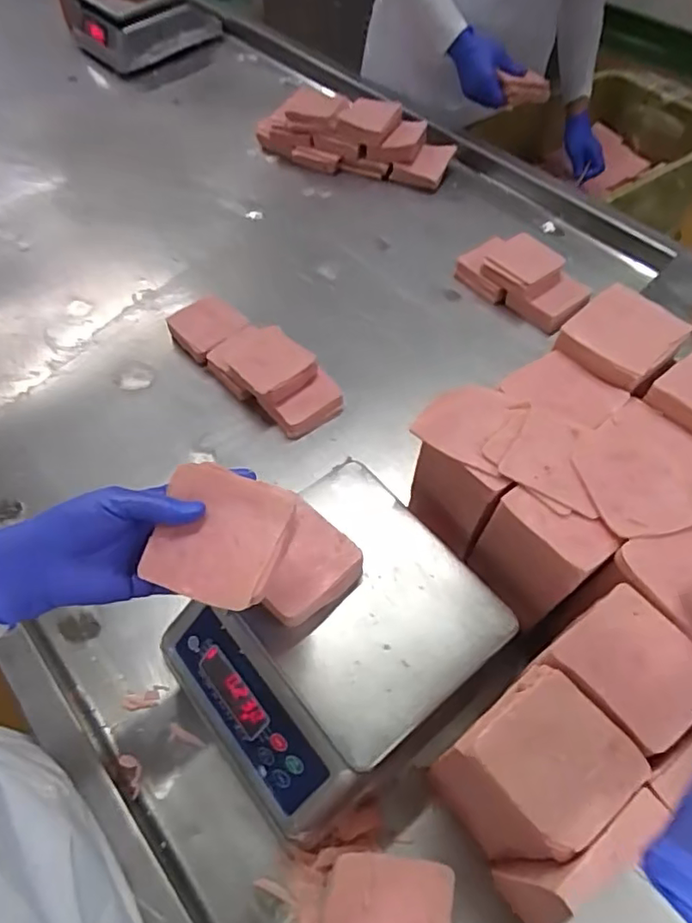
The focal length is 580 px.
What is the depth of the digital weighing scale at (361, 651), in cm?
54.3
